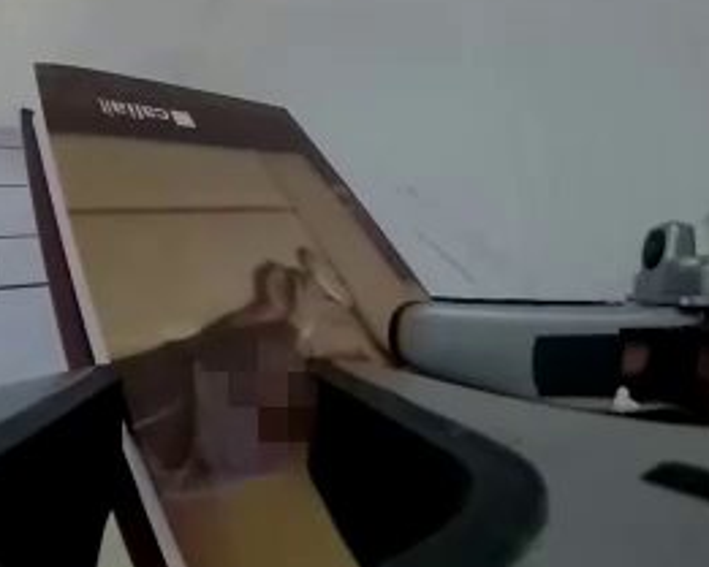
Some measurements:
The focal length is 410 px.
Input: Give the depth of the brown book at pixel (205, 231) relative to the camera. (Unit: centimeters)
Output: Approximately 11.5 centimeters.
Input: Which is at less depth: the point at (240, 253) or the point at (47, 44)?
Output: The point at (240, 253).
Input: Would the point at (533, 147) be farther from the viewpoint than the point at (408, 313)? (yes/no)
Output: Yes.
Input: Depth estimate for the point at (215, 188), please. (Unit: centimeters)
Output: Approximately 12.4 centimeters.
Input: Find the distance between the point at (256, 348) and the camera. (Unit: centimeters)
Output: Approximately 11.3 centimeters.
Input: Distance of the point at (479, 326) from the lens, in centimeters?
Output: Approximately 15.1 centimeters.
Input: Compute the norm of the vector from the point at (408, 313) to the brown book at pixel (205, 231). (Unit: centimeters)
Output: Approximately 8.6 centimeters.
